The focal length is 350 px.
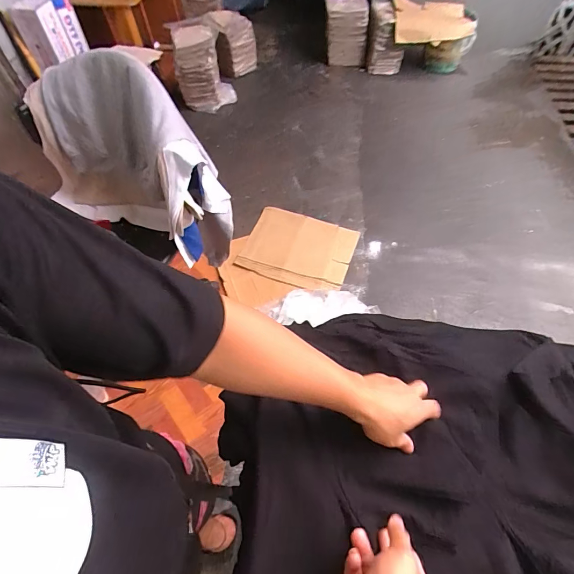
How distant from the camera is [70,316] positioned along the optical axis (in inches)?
9.97

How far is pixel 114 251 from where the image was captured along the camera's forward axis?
0.880 feet

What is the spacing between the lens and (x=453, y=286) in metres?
1.602

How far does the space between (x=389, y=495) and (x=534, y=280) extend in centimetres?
155.1

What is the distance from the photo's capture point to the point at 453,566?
0.414 metres

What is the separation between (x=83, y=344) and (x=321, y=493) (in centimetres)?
33.8

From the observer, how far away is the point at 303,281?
159.0 cm

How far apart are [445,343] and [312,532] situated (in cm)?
34.2

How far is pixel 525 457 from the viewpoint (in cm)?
46.7

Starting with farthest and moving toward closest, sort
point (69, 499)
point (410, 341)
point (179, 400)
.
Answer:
point (179, 400), point (410, 341), point (69, 499)

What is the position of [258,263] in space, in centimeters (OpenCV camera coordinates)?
(-13.3, -11.1, 163.2)

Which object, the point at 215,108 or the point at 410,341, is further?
the point at 215,108

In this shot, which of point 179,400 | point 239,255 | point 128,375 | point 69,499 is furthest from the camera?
point 239,255

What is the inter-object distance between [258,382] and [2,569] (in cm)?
21.7

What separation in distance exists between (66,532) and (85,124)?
3.436 feet

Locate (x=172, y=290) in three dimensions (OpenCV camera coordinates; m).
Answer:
(-0.093, 0.003, 0.287)

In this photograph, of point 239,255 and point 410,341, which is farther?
point 239,255

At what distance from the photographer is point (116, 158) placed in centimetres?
101.5

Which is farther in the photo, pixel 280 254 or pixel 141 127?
pixel 280 254

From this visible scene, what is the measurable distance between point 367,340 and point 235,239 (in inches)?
50.36

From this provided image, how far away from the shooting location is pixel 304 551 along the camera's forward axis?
1.370 ft

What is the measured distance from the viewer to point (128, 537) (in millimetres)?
274

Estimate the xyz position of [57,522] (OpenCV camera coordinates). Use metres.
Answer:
(-0.141, 0.144, 0.216)
